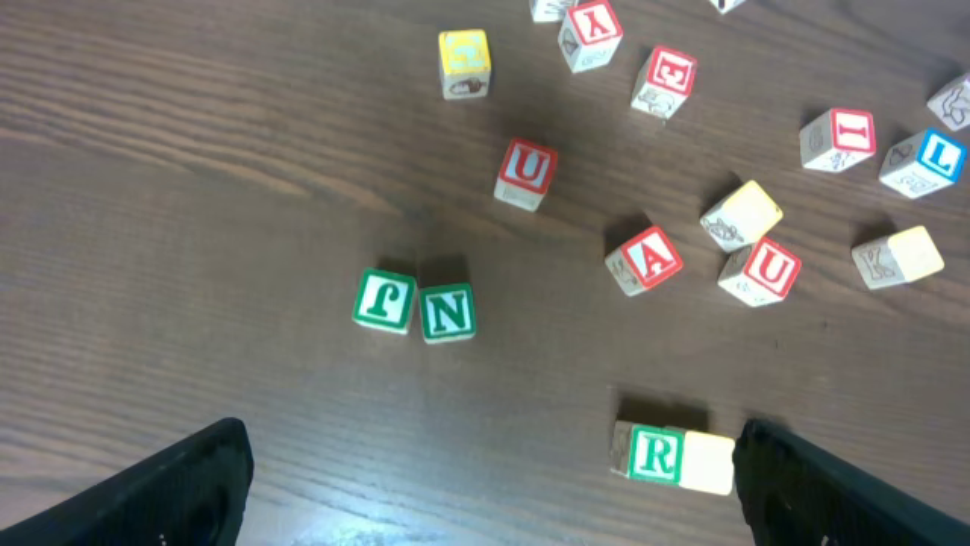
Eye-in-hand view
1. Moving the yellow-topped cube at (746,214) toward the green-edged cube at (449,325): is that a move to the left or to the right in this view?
Left.
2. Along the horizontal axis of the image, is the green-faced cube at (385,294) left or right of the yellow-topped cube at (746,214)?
Left.
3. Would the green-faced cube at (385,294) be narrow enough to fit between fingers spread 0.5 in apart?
No.
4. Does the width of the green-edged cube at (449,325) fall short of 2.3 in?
Yes.
